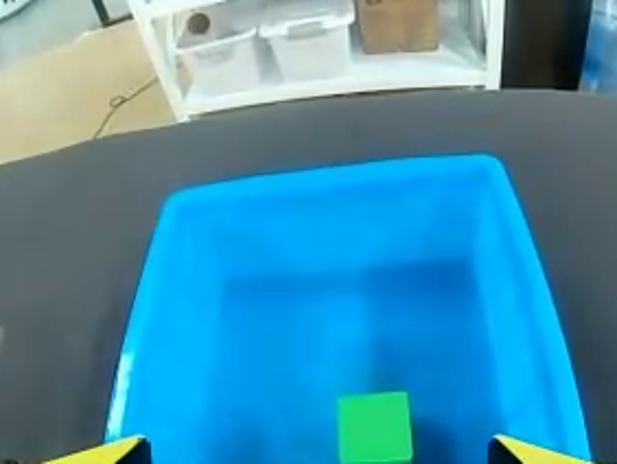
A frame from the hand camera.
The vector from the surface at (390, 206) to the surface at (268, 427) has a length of 12.5 cm.
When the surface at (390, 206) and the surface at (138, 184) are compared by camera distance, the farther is the surface at (138, 184).
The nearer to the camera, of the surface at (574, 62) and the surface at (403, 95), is the surface at (403, 95).
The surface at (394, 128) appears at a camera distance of 35.4 cm.
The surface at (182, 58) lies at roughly 143.1 cm from the camera.
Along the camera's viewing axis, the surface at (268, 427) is 21.1 cm out.
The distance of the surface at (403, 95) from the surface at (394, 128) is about 4.9 cm.
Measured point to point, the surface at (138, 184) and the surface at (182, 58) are 122.2 cm apart.
